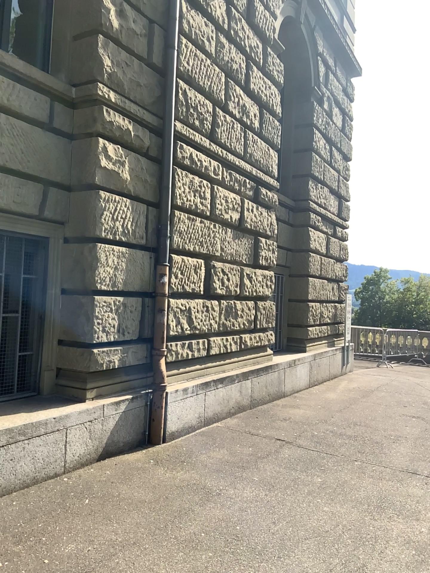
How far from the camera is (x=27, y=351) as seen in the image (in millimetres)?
4508

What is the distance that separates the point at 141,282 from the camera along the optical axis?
5.00 meters

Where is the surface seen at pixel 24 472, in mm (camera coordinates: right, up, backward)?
(-1493, -1514, -3775)

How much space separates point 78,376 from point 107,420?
0.51m

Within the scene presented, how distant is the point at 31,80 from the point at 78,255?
1.63 meters

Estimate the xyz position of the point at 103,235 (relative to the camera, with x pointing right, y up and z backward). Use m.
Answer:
(-1.10, 0.45, -4.73)

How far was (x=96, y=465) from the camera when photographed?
171 inches

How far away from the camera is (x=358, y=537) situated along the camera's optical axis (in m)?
3.32

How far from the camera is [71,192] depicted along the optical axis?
4.67 meters

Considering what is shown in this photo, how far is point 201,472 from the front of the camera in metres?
4.34

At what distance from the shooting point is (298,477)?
4.42m

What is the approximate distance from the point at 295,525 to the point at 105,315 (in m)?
2.55

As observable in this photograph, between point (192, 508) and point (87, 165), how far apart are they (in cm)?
326

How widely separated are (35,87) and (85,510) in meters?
3.59

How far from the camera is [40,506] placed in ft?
11.3

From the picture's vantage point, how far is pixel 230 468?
452cm

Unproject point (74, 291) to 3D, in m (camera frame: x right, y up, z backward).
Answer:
(-1.36, -0.10, -4.64)
